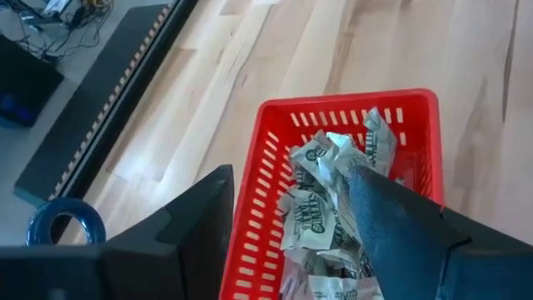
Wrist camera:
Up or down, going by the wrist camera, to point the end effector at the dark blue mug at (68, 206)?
Down, in the image.

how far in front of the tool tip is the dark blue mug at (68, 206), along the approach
13.3 cm forward.

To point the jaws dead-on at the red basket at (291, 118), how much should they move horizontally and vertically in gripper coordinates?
Move the gripper 0.9 cm right and 2.1 cm down.

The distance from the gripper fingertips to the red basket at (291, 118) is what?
Around 12.5 cm to the red basket at (291, 118).

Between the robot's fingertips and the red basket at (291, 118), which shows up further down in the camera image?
The robot's fingertips are further down in the camera image.

